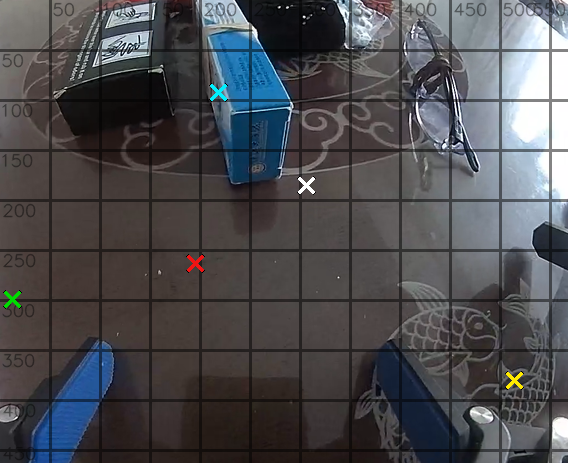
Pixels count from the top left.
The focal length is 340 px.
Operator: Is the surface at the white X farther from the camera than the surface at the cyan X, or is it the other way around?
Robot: surface at the white X
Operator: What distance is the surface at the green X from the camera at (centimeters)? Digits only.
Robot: 11.6
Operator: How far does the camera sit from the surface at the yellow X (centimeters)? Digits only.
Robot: 12.2
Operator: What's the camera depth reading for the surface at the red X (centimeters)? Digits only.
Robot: 13.5
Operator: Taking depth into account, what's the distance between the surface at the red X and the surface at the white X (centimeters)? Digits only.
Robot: 6.3
